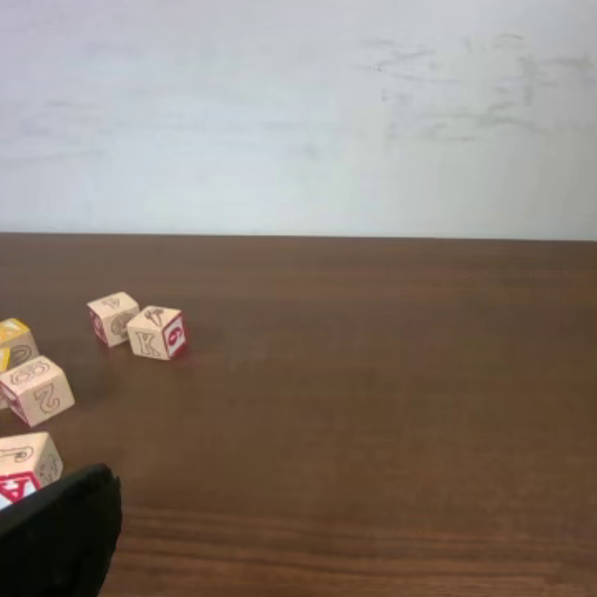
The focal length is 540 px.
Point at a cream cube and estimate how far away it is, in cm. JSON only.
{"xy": [22, 465], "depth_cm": 28.4}
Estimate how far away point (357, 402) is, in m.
0.378
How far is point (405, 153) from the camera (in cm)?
57.5
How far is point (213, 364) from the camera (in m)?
0.413
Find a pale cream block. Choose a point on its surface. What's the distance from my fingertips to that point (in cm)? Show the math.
Where the fingertips would meet: at (375, 494), depth ~ 9.5 cm
Pale cream block: at (113, 309), depth ~ 42.8 cm
Ahead = object depth - fingertip depth = 42.8 - 9.5 = 33.3 cm
Right of the fingertips ~ -21.0 cm
Down from the fingertips ~ -2.5 cm
Straight-line distance = sqrt(ahead**2 + right**2 + down**2) = sqrt(33.3**2 + (-21.0)**2 + (-2.5)**2) = 39.4 cm
